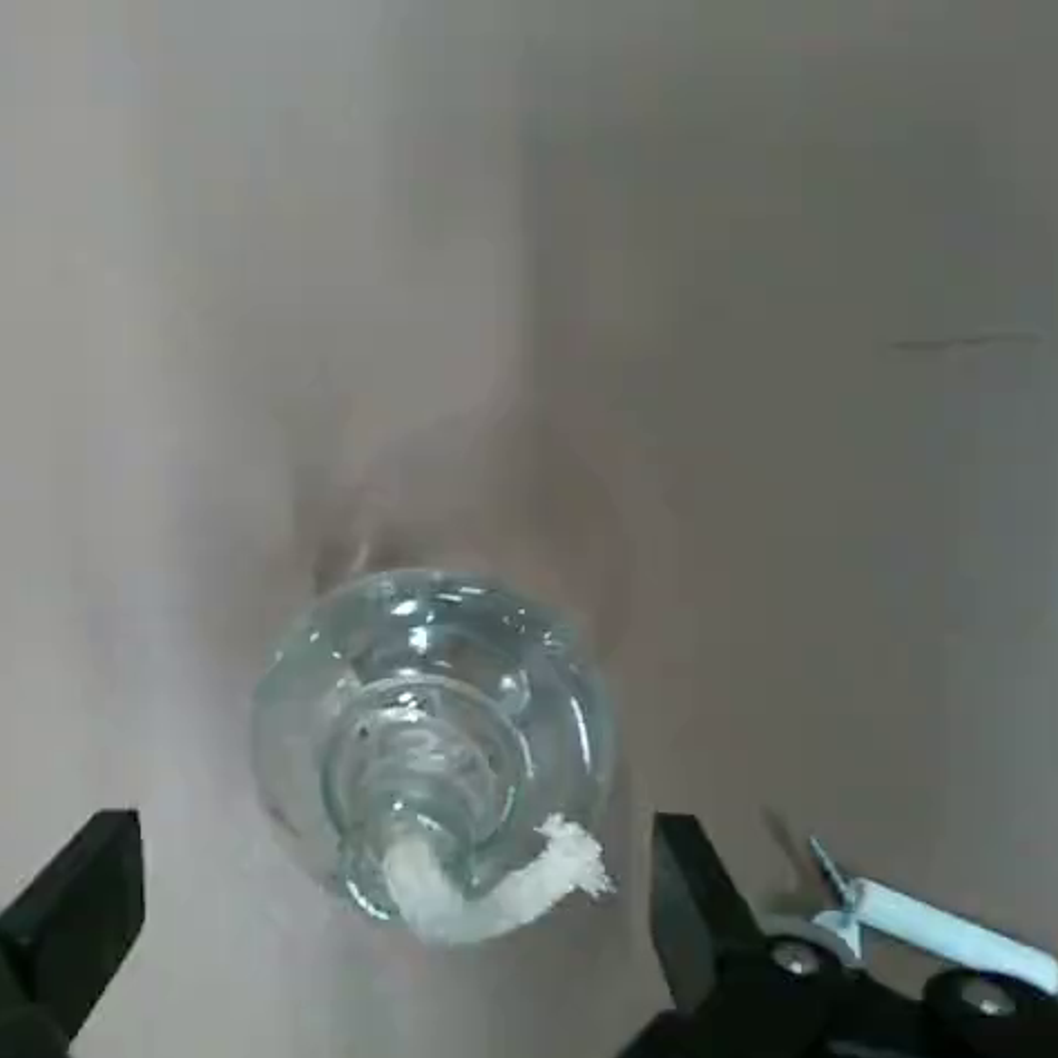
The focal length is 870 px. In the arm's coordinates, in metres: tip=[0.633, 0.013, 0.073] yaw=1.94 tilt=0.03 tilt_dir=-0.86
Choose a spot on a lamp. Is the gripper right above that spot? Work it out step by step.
Lamp: at (434, 746)
Spot straight below the gripper: (409, 794)
Error right in the picture ≈ 0.004 m
Error up in the picture ≈ 0.004 m
Picture right, in the arm's axes = (cos(yaw), sin(yaw)) = (cos(1.94), sin(1.94)) = (-0.361, 0.933)
Picture up, in the arm's axes = (-sin(yaw), cos(yaw)) = (-0.933, -0.361)
Move = error right × picture right + error up × picture up = 0.004 × (-0.361, 0.933) + 0.004 × (-0.933, -0.361) = (-0.005, 0.002) m
Goal = tip + move = (0.633, 0.013) + (-0.005, 0.002) = (0.628, 0.015) m
Length of the move = √((-0.005)² + 0.002²) = 0.005 m
Lined up (within 0.02 m)? 0.005 < 0.02, so yes
